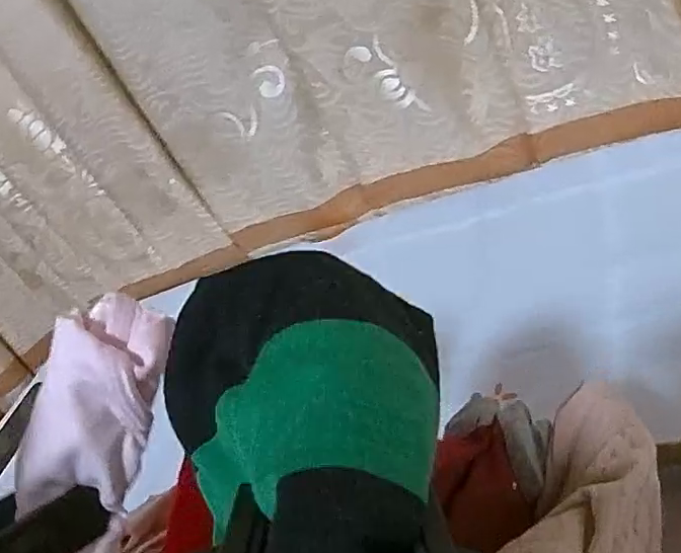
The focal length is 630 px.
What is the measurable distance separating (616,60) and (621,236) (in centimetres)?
15.9

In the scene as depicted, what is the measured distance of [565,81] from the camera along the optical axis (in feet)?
1.52

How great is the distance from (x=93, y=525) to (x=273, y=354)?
0.10 metres

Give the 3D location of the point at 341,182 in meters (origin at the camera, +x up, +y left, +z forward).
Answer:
(0.090, -0.001, 0.590)

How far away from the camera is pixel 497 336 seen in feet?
1.21

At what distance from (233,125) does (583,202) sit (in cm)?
31.9

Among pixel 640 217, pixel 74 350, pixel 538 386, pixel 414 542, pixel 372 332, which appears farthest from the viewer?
pixel 640 217

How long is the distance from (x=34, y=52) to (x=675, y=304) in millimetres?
596

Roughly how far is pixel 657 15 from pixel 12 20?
1.899 feet

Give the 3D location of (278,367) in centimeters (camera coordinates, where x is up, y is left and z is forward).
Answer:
(-1.7, 1.2, 11.9)

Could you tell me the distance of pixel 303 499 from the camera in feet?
0.31

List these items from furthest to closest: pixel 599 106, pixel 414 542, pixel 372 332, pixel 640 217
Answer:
pixel 599 106 → pixel 640 217 → pixel 372 332 → pixel 414 542

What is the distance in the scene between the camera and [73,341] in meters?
0.18

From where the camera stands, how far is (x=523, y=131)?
0.51 m

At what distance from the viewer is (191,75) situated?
0.54 m

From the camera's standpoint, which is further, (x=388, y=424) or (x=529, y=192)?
(x=529, y=192)

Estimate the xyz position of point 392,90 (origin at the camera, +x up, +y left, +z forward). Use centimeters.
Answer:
(15.8, -4.4, 51.1)

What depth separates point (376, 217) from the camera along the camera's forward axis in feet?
1.96

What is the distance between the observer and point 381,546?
3.62 inches

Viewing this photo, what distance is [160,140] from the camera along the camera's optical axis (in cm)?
60.2

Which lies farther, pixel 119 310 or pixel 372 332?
pixel 119 310

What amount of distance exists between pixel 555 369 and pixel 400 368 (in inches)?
9.00

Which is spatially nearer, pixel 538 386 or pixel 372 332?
pixel 372 332
